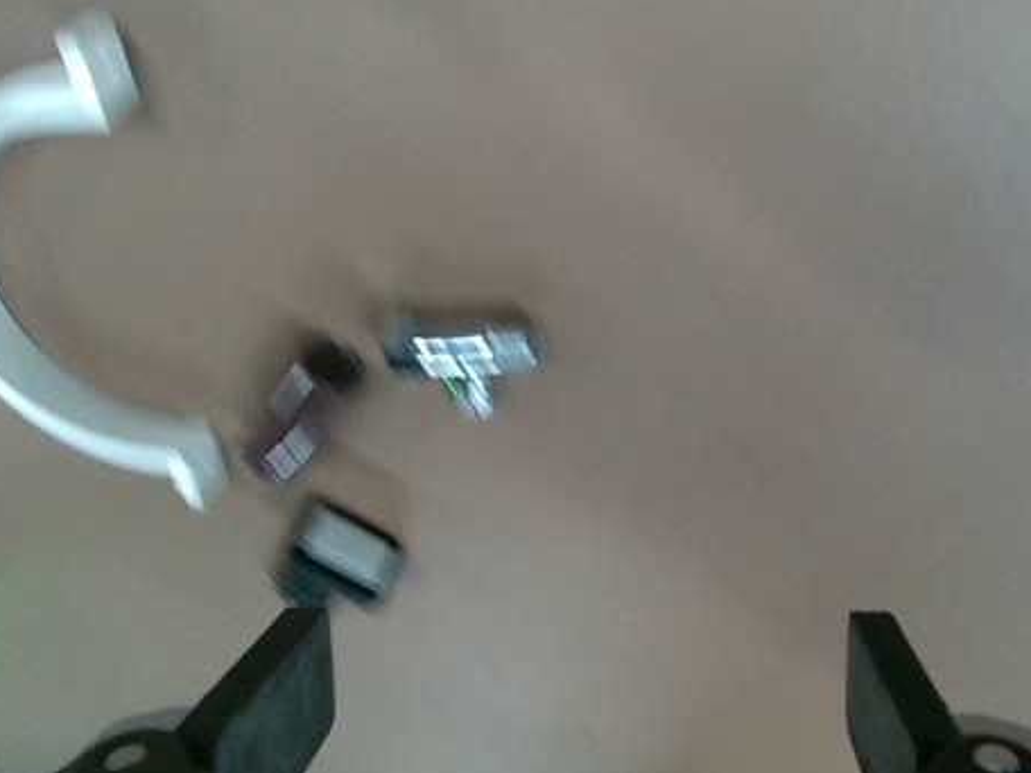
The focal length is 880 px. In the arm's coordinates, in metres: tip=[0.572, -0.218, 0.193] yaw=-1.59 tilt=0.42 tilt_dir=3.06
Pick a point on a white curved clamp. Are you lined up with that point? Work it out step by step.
White curved clamp: pixel (82, 93)
Where the gripper would land: (628, 239)
Error right in the picture ≈ -0.182 m
Error up in the picture ≈ 0.066 m
Picture right, in the arm's axes = (cos(yaw), sin(yaw)) = (cos(-1.59), sin(-1.59)) = (-0.019, -1.000)
Picture up, in the arm's axes = (-sin(yaw), cos(yaw)) = (1.000, -0.019)
Move = error right * picture right + error up * picture up = -0.182 * (-0.019, -1.000) + 0.066 * (1.000, -0.019) = (0.069, 0.181) m
New position = tip + move = (0.572, -0.218) + (0.069, 0.181) = (0.641, -0.037) m
Length of the move = sqrt(0.069^2 + 0.181^2) = 0.194 m
Lined up (within 0.02 m)? 0.194 >= 0.02, so no
